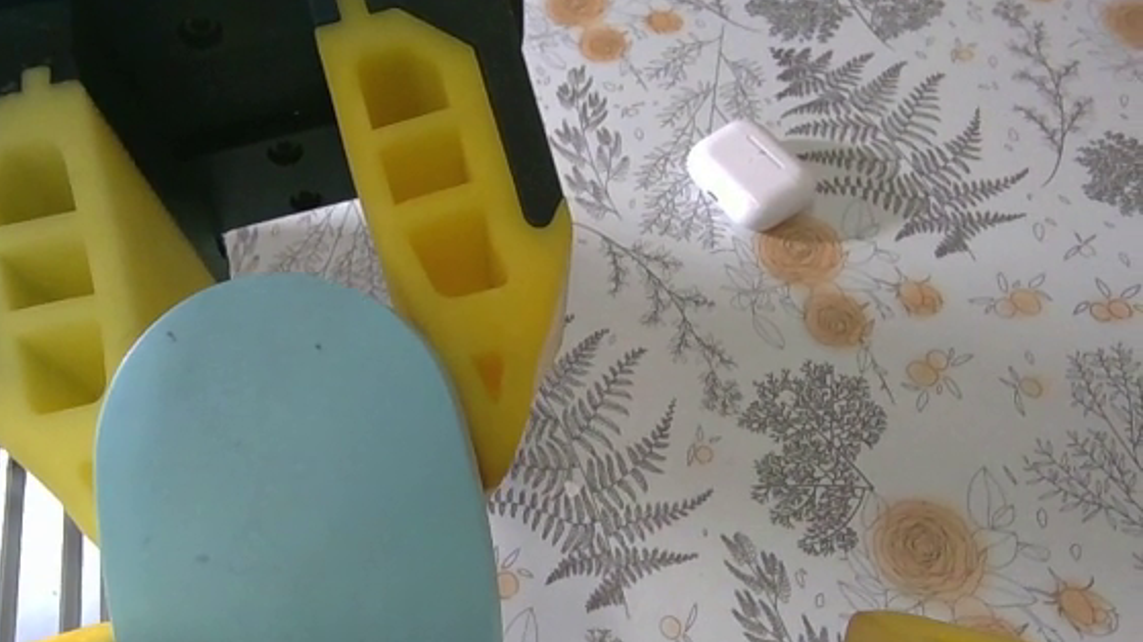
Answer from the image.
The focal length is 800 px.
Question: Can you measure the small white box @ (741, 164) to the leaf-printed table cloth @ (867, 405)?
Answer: Approximately 12.8 cm.

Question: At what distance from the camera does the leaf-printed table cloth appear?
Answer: Approximately 34.0 cm.

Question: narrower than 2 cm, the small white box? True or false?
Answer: False.

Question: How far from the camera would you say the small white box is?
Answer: Approximately 38.4 cm.

